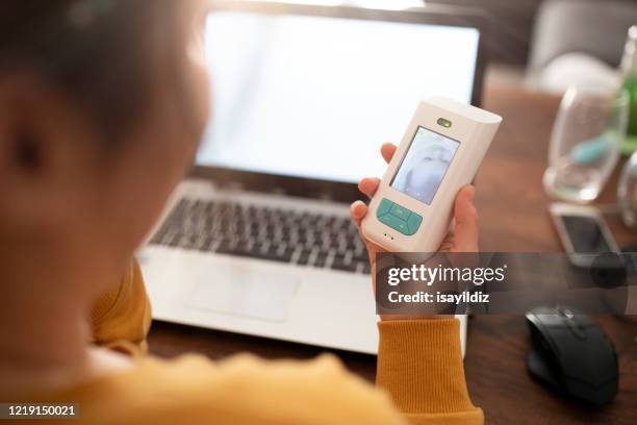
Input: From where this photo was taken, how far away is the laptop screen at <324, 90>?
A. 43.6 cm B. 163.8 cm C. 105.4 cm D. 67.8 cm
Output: C
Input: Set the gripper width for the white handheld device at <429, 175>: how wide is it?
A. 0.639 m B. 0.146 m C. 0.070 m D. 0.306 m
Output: C
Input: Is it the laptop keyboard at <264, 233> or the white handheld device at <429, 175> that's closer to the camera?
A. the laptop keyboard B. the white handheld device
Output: B
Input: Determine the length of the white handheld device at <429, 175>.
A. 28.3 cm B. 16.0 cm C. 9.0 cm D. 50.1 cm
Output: B
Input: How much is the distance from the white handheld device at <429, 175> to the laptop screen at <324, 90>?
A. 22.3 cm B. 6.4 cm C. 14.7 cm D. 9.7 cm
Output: A
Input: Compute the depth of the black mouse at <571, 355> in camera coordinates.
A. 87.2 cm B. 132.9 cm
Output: A
